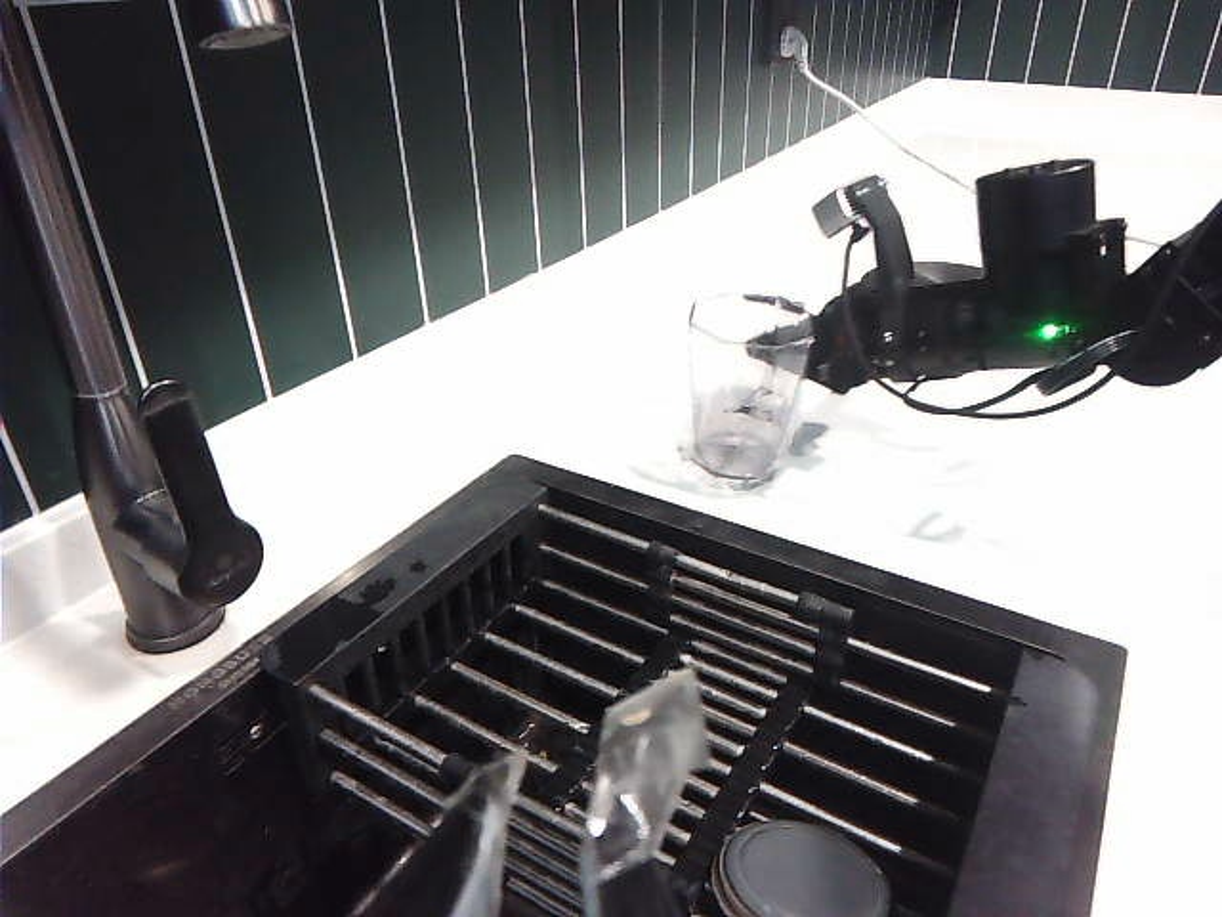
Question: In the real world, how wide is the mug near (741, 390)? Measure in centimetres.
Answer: approximately 7.0 centimetres

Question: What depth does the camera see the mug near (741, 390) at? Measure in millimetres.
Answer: approximately 542 millimetres

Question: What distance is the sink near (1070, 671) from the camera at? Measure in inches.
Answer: approximately 16.9 inches

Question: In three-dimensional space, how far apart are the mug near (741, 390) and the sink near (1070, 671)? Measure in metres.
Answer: approximately 0.237 metres

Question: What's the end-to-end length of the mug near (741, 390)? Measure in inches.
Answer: approximately 4.9 inches

